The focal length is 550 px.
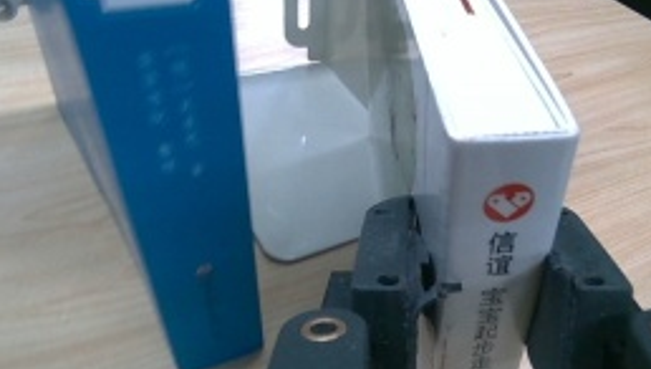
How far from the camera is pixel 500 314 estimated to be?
0.267 ft

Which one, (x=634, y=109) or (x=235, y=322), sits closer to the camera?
(x=235, y=322)

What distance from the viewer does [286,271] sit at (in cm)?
21.3

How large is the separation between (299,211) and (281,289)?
4.1cm

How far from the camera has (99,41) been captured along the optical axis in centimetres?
10.4

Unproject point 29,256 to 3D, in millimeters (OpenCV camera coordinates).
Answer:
(-107, 27, 215)

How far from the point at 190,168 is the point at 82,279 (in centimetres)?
10.4

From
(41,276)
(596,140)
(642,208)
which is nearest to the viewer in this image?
(41,276)

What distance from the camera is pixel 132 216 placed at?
0.131 m

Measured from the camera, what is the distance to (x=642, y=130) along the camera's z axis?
0.996 ft

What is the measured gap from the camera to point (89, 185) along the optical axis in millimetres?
245

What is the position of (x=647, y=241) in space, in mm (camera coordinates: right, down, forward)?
(150, 26, 236)

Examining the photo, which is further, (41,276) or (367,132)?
(367,132)

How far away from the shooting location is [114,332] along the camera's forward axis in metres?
0.191

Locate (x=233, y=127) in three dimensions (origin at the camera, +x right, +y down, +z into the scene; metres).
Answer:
(-0.020, -0.012, 0.126)

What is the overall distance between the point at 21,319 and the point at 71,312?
0.049 ft

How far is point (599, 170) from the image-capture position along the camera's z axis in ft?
0.899

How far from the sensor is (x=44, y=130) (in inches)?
10.70

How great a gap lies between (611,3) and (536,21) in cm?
10.0

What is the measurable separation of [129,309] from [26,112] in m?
0.134

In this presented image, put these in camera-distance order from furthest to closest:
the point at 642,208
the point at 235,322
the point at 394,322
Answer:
the point at 642,208
the point at 235,322
the point at 394,322

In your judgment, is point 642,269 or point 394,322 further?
point 642,269

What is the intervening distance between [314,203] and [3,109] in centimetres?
15.7
